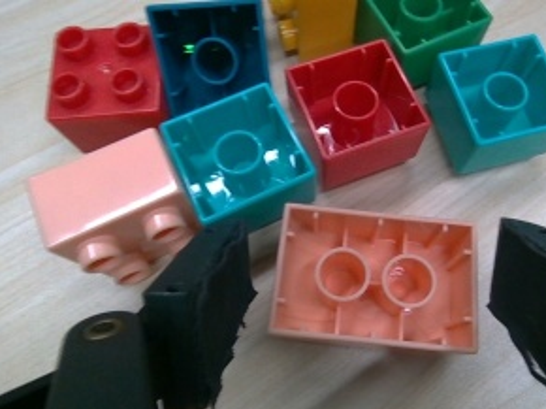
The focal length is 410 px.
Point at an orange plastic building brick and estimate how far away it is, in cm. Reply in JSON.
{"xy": [377, 270], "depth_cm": 10.4}
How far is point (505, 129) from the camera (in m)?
0.125
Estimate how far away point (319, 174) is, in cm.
12.2
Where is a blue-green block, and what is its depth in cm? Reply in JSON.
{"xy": [505, 114], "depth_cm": 11.5}
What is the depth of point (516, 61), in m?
0.126
